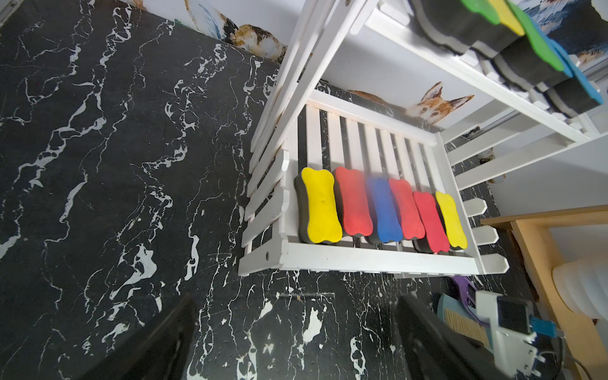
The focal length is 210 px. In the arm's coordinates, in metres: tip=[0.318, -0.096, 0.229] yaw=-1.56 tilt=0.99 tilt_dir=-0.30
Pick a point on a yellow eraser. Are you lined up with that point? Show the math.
Yellow eraser: at (454, 232)
Spot straight below the gripper: (227, 300)
Offset right in the image ≈ 0.252 m
Offset up in the image ≈ 0.071 m
Image right, in the arm's axes = (cos(yaw), sin(yaw)) = (cos(-1.56), sin(-1.56)) = (0.011, -1.000)
Image up, in the arm's axes = (-sin(yaw), cos(yaw)) = (1.000, 0.011)
Move = offset right × image right + offset up × image up = 0.252 × (0.011, -1.000) + 0.071 × (1.000, 0.011) = (0.074, -0.251) m
New position = tip + move = (0.318, -0.096) + (0.074, -0.251) = (0.392, -0.347) m
Distance to move = √(0.074² + (-0.251)²) = 0.262 m
Lined up (within 0.02 m)? 0.262 ≥ 0.02, so no
